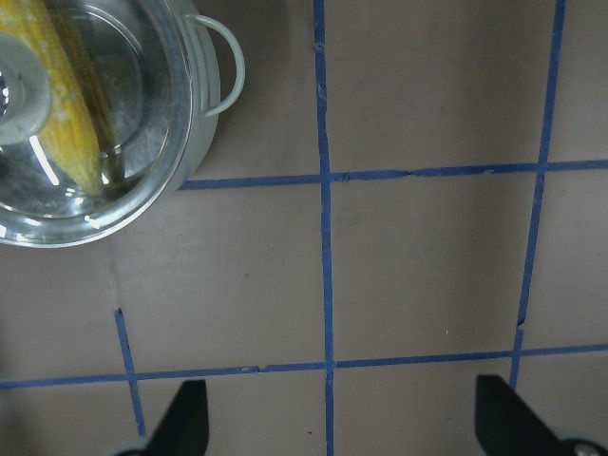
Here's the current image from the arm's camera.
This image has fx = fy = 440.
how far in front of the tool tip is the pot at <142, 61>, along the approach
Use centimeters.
Close to 24.8 cm.
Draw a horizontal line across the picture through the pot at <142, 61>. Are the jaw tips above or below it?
In the picture, the jaw tips are below the pot at <142, 61>.
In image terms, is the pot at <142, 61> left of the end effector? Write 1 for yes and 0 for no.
1
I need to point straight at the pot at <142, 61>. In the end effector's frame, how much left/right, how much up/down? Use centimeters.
It's 15.8 cm to the left and 18.5 cm up.
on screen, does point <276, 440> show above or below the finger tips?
Point <276, 440> appears below the finger tips in the photo.
